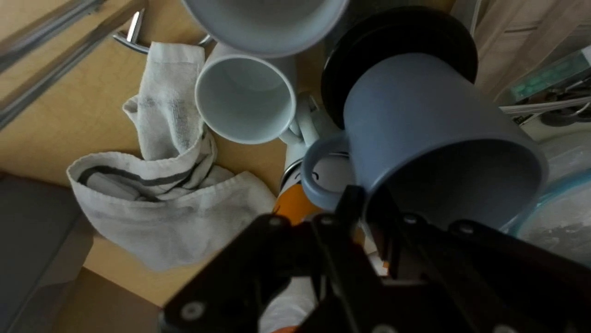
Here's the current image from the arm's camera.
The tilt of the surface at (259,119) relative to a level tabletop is 88°.
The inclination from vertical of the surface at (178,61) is 73°.
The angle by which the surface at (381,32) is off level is 6°.
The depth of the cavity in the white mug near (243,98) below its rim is 7.5 cm.
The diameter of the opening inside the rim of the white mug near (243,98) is 7.2 cm.
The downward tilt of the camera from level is 48°.
